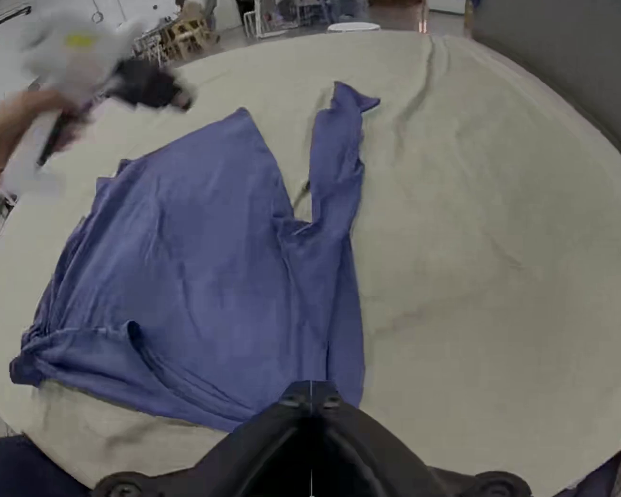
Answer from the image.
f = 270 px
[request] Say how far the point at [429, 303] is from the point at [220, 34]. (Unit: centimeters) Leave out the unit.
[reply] 679.3
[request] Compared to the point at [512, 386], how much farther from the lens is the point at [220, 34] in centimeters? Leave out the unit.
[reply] 438.3
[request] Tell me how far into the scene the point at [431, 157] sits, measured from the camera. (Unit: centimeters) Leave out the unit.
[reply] 34.2
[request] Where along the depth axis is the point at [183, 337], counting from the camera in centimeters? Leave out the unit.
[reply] 23.5
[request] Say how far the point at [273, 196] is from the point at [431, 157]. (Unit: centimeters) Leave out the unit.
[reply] 22.5
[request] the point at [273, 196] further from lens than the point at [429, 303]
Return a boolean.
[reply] True
